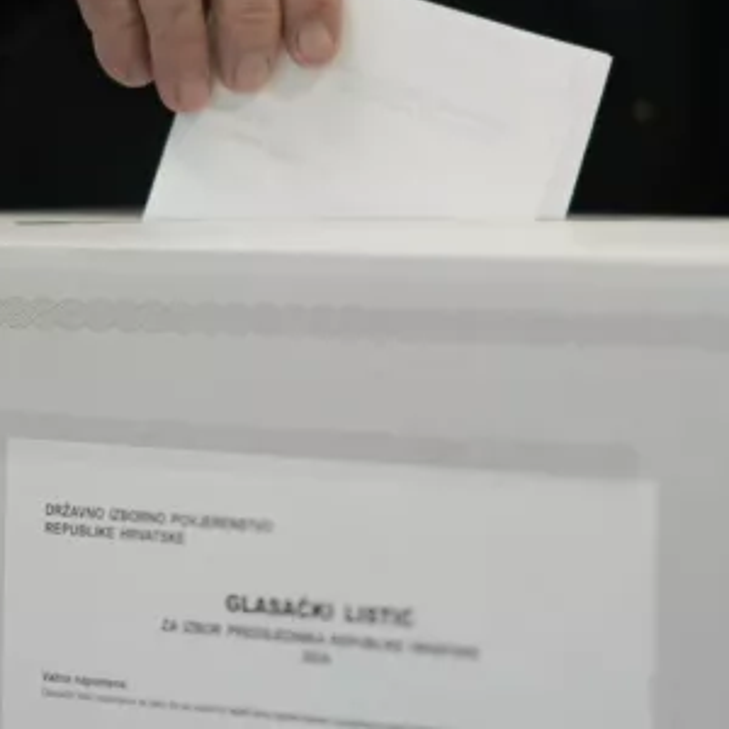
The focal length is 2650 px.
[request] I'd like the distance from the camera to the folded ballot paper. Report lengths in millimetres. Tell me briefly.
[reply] 869 mm.
